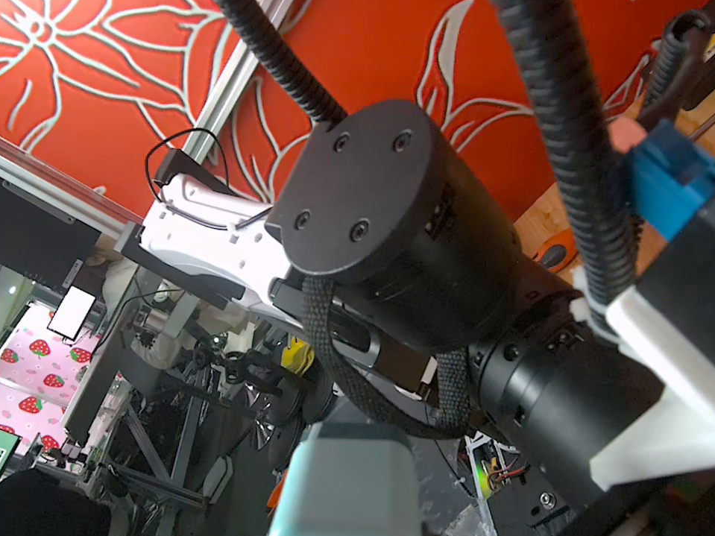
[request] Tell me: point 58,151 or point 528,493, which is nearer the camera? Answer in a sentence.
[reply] Between point 58,151 and point 528,493, the lens is nearest to point 528,493.
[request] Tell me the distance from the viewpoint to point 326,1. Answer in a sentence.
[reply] Seen from the camera, point 326,1 lies at a depth of 60.9 cm.
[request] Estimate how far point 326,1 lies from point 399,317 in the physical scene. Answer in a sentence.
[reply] In the real scene, point 399,317 and point 326,1 are separated by 53.4 cm, point to point.
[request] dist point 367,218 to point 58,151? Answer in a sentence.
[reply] Measured point to point, point 367,218 and point 58,151 are 68.0 cm apart.
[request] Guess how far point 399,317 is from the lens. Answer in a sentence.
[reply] The distance from the camera to point 399,317 is 18.1 cm.
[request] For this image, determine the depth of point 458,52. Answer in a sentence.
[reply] The camera sees point 458,52 at a depth of 64.8 cm.
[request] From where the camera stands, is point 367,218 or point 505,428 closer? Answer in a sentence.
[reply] Of point 367,218 and point 505,428, the one in front from the camera's view is point 367,218.
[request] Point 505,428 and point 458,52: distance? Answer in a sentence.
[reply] Going straight from point 505,428 to point 458,52 covers 55.2 cm.
